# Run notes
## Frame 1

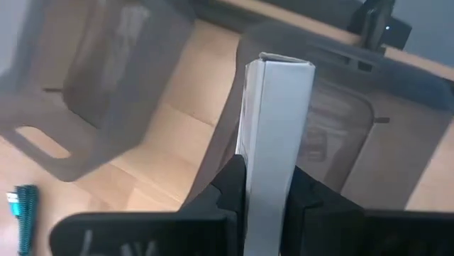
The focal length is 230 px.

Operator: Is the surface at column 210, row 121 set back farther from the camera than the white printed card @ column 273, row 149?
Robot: yes
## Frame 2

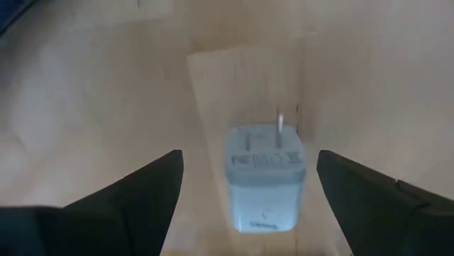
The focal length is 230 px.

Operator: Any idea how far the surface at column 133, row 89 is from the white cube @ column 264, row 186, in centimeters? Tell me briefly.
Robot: Approximately 7.9 cm.
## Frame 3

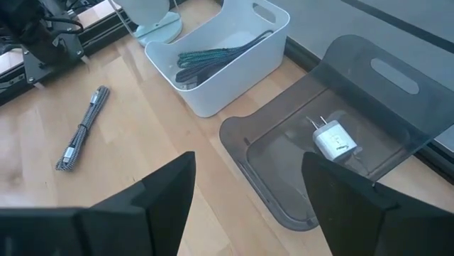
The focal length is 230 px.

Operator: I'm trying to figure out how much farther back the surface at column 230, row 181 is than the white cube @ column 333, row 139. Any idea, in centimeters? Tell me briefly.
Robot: Roughly 4.6 cm.
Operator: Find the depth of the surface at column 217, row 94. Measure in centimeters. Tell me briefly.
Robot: About 32.7 cm.
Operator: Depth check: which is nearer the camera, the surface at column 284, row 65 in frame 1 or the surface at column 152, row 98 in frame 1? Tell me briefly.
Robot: Should be the surface at column 284, row 65 in frame 1.
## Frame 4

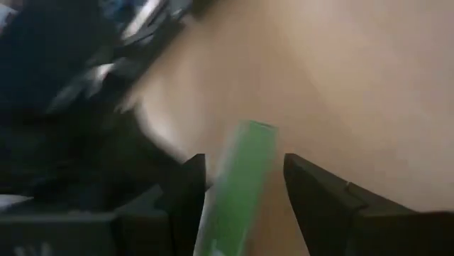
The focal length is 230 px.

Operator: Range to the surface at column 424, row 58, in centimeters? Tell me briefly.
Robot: Maybe 10.3 cm.
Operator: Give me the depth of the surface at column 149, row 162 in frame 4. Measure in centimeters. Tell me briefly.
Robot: Somewhere near 13.7 cm.
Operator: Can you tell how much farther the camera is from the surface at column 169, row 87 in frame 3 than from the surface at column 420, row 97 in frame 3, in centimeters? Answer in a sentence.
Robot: The gap is 16.9 cm.
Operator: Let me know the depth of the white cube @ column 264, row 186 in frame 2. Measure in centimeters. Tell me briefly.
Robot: Depth: 9.9 cm.
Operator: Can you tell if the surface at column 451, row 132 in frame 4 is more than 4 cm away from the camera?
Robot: yes
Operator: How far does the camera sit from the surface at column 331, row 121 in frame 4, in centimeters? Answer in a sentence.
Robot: That's 12.3 cm.
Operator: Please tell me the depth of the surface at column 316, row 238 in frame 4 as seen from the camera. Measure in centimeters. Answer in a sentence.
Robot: The depth is 8.5 cm.
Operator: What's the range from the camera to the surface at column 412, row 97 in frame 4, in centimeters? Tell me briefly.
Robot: Roughly 10.2 cm from the viewpoint.
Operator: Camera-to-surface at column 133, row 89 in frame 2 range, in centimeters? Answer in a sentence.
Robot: The surface at column 133, row 89 in frame 2 sits about 11.7 cm away.
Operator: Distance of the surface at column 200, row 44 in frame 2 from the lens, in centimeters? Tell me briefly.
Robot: About 10.4 cm.
